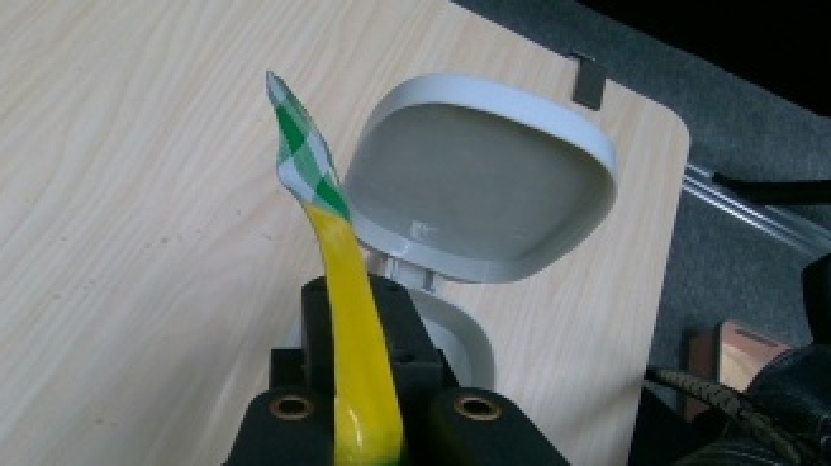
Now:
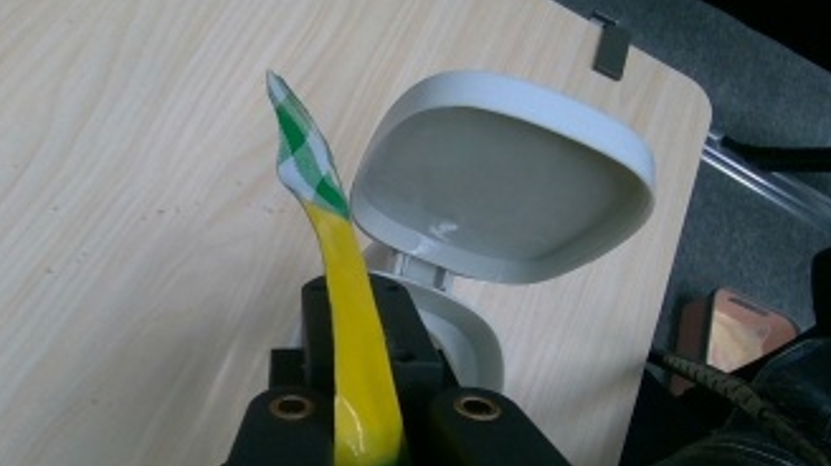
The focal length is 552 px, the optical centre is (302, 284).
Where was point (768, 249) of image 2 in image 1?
[770, 281]
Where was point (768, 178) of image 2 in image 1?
[763, 212]
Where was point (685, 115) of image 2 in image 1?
[664, 141]
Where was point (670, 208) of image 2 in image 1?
[656, 228]
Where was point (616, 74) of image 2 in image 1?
[595, 105]
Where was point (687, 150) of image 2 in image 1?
[669, 174]
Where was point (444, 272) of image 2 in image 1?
[433, 274]
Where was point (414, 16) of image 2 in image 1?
[401, 57]
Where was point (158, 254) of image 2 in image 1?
[162, 279]
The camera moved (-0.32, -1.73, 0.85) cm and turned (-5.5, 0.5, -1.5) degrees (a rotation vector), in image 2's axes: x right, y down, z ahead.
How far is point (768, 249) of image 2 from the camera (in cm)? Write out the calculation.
Same point in image 1: (770, 281)
Lens distortion: small
Corrected for the turn = (770, 281) rotated by (5.5, -0.5, 1.5) degrees = (764, 240)
Parallax in y = 240 - 249 = -9 px, too small to triangulate
Depth ~ 119.0 cm
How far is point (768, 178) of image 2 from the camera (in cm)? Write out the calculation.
Same point in image 1: (763, 212)
Lens distortion: small
Corrected for the turn = (763, 212) rotated by (5.5, -0.5, 1.5) degrees = (765, 170)
Parallax in y = 170 - 178 = -8 px, too small to triangulate
Depth ~ 123.7 cm
